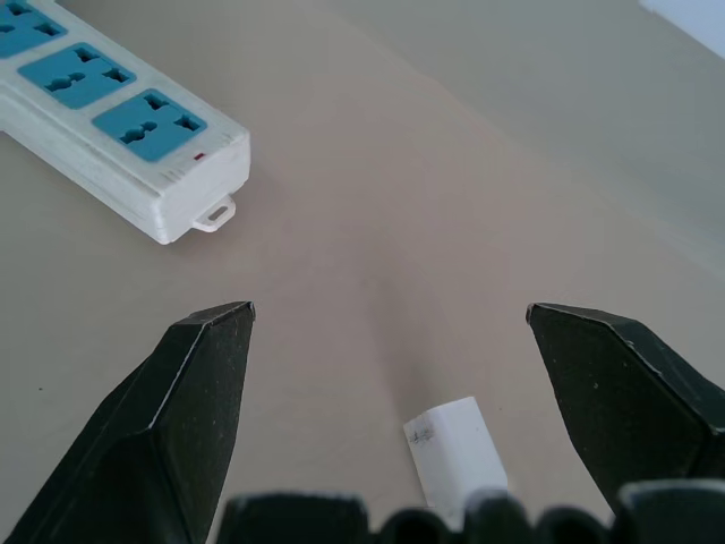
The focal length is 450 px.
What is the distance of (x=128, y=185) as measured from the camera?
178 mm

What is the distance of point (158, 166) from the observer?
7.15 inches

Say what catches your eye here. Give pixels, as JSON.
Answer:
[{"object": "white charger", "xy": [454, 457]}]

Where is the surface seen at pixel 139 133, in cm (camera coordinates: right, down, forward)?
(-9.3, -5.9, 19.0)

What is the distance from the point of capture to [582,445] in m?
0.083

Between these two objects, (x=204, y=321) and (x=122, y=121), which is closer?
(x=204, y=321)

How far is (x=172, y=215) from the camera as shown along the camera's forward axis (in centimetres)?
18.8

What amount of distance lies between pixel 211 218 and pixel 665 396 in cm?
20.1

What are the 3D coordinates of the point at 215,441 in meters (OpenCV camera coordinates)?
(-0.024, 0.029, 0.075)

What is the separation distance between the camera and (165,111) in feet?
0.648

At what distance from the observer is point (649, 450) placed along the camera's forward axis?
2.57 inches

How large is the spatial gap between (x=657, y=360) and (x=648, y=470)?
0.054 ft

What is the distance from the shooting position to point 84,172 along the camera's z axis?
0.189 meters

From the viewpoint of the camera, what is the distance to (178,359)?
2.66 inches

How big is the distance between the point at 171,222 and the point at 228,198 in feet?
0.114

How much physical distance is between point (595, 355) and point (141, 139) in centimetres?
18.3

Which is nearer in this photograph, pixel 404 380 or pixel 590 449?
pixel 590 449
